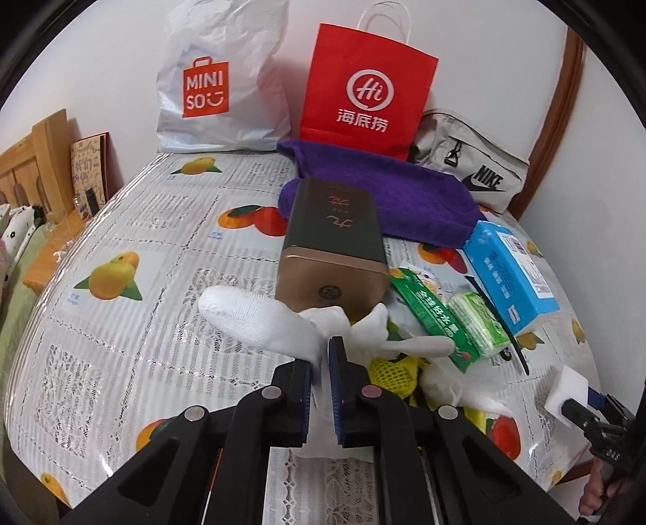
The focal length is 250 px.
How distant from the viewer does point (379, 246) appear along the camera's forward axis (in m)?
0.185

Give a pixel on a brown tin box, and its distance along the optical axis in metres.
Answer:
[335, 250], 0.172 metres

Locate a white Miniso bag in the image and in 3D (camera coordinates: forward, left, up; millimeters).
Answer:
[218, 80], at (258, 150, 301)

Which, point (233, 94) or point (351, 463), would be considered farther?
point (233, 94)

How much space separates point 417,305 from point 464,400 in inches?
4.10

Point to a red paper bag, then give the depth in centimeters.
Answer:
(367, 89), 34.5 centimeters

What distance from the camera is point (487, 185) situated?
0.450 m

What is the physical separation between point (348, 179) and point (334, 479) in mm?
400

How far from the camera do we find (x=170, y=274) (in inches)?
7.89

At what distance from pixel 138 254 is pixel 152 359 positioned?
0.399ft

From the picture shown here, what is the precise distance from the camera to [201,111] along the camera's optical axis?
11.61 inches

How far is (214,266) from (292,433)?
0.188 metres

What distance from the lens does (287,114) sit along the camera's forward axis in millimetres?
392

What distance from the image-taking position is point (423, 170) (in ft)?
1.436

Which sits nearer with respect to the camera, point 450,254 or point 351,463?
point 351,463

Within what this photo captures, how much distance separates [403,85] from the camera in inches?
13.09

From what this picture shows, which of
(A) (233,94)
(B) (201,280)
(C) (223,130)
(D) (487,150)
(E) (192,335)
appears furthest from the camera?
(D) (487,150)

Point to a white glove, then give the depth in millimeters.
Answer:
[259, 318], 92 millimeters

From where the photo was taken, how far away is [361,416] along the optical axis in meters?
0.069

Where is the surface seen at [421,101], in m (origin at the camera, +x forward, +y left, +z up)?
(0.353, -0.197, 0.343)

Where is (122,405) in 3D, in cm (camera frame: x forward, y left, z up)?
(11.8, 14.0, -8.9)
